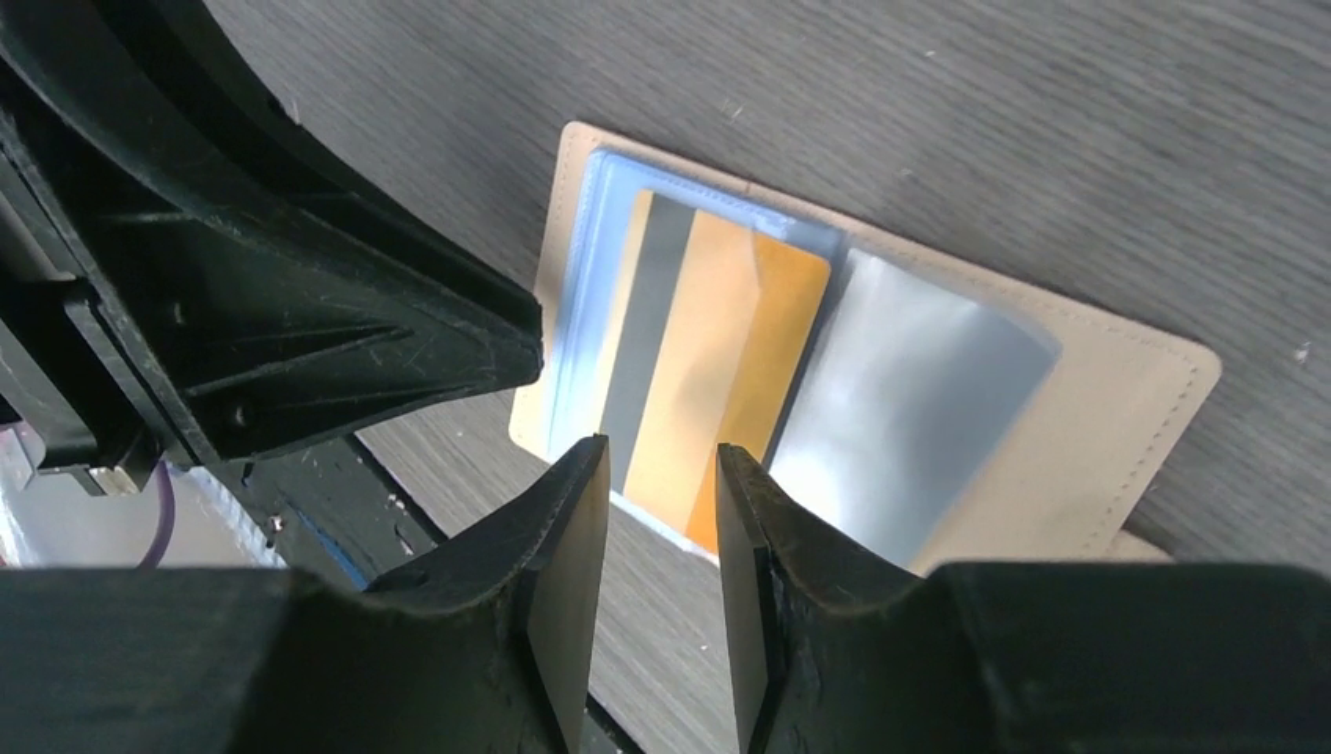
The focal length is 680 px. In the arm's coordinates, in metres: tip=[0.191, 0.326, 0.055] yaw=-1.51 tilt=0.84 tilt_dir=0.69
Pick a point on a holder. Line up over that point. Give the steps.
Holder: pixel (1099, 409)
Where the gripper would land: (720, 423)
Gap right in the image ~ 0.081 m
Gap up in the image ~ 0.015 m
Image right, in the arm's axes = (cos(yaw), sin(yaw)) = (cos(-1.51), sin(-1.51)) = (0.061, -0.998)
Image up, in the arm's axes = (-sin(yaw), cos(yaw)) = (0.998, 0.061)
Move = gap right * image right + gap up * image up = 0.081 * (0.061, -0.998) + 0.015 * (0.998, 0.061) = (0.020, -0.080) m
New position = tip + move = (0.191, 0.326) + (0.020, -0.080) = (0.211, 0.246) m
Distance to move = sqrt(0.020**2 + (-0.080)**2) = 0.082 m
Lined up already (within 0.02 m)? 0.082 >= 0.02, so no
